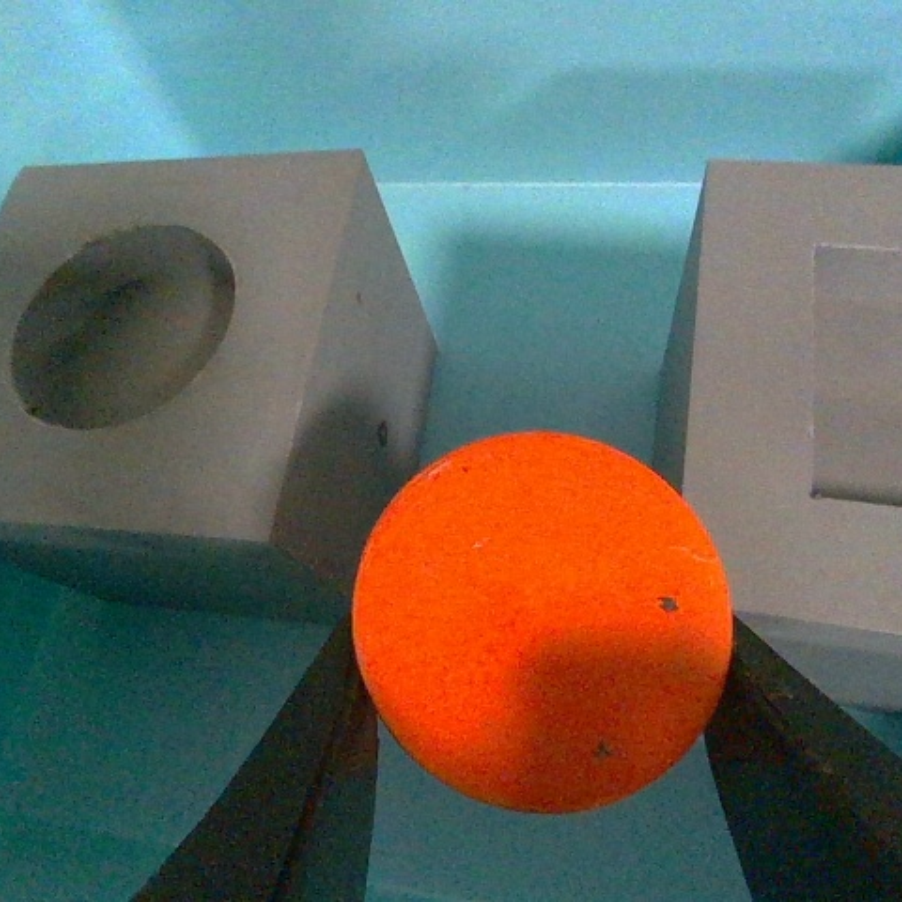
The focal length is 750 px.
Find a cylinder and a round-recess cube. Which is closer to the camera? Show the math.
Cylinder: pixel (542, 619), depth ~ 8.5 cm
Round-recess cube: pixel (151, 378), depth ~ 15.7 cm
Depths: 8.5 < 15.7
Answer: cylinder
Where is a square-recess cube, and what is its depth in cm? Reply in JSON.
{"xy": [865, 480], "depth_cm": 11.9}
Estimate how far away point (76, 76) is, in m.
0.213
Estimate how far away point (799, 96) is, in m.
0.215
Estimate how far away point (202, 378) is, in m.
0.147
